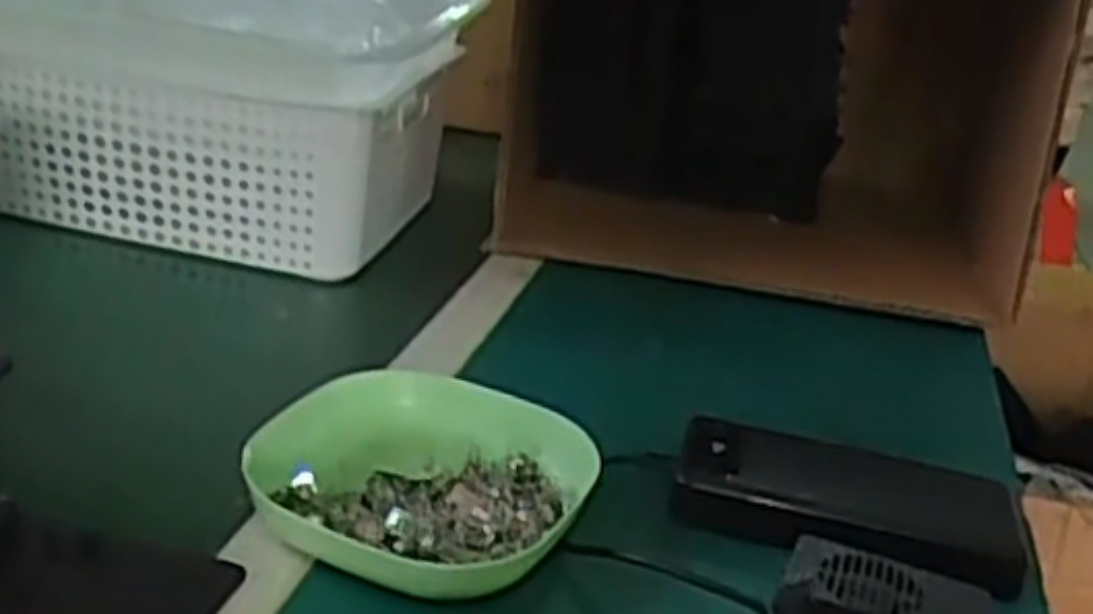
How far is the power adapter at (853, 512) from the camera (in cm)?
59.3
